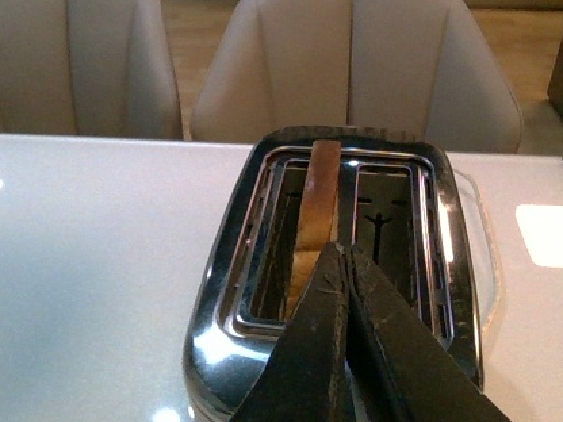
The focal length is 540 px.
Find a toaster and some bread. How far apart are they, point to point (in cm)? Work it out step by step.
Toaster: at (449, 218), depth ≈ 34.5 cm
Bread: at (318, 196), depth ≈ 31.7 cm
Difference across the image ≈ 8.7 cm
Depth difference = 34.5 - 31.7 = 2.8 cm
Total distance = sqrt(difference across the image^2 + depth difference^2) = sqrt(8.7^2 + 2.8^2) = 9.1 cm
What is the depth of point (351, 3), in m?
0.89
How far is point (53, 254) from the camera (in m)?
0.58
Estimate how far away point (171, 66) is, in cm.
87.6
